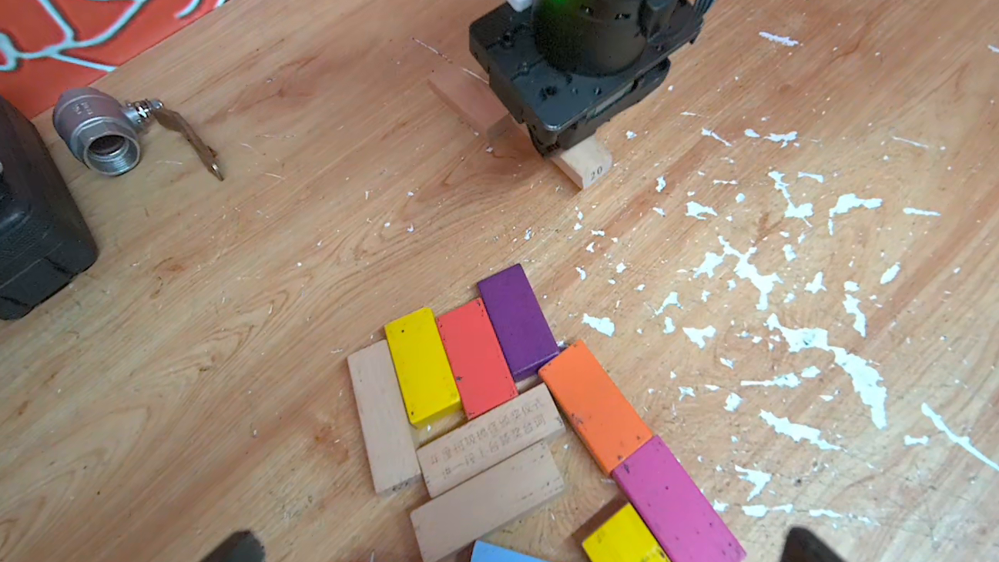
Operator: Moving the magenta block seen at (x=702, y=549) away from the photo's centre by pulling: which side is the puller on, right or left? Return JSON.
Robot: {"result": "right"}
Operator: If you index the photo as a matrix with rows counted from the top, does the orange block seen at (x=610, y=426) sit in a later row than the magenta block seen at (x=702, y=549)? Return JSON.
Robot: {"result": "no"}
